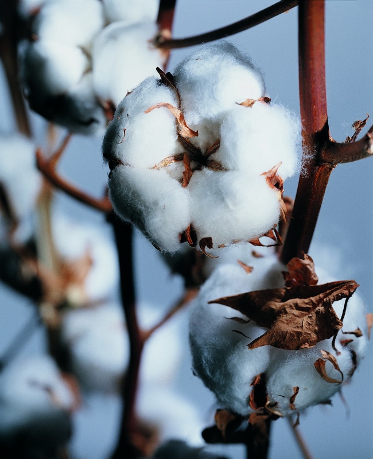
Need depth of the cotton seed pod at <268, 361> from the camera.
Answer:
12.4 inches
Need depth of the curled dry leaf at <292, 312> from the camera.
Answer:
11.6 inches
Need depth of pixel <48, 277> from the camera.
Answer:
20.7 inches
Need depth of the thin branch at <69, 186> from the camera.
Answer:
16.4 inches
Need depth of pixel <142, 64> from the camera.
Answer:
14.2 inches
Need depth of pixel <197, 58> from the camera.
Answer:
11.5 inches
